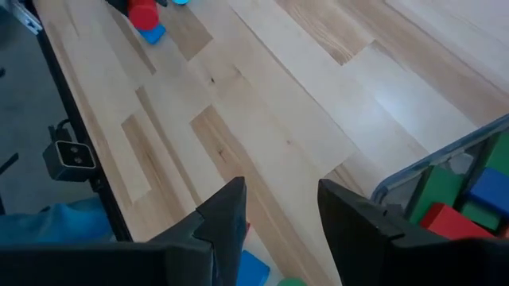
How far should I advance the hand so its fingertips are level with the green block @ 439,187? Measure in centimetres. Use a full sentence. The axial distance from the jaws to the green block @ 439,187 is 8.4 cm.
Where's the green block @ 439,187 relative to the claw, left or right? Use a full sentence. To center on the green block @ 439,187, the arm must translate right.
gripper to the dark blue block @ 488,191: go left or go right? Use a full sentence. Aligning the TCP with the dark blue block @ 488,191 requires a shift to the right.
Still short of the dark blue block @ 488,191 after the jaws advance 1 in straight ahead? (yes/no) Yes
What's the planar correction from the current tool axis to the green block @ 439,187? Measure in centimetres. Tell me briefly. It's 13.4 cm to the right and 4.7 cm down.
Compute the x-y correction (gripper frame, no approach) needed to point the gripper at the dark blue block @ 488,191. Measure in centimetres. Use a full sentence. It's 15.6 cm to the right and 4.1 cm down in the gripper's frame.
